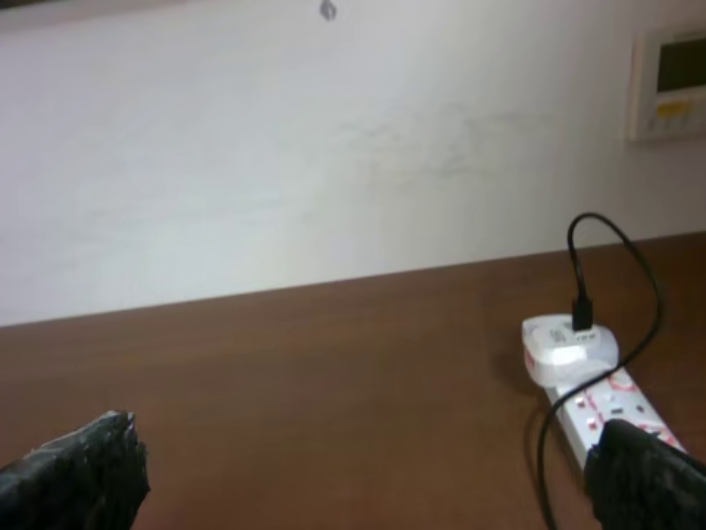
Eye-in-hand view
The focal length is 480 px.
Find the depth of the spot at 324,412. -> ~17.3 inches
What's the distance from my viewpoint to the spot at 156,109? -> ~22.7 inches
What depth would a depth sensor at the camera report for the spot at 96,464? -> ~3.2 inches
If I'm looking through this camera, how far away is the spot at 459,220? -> ~24.8 inches
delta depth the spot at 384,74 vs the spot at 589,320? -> ~6.8 inches
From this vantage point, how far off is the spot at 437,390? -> ~17.4 inches
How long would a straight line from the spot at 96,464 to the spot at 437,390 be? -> ~15.3 inches
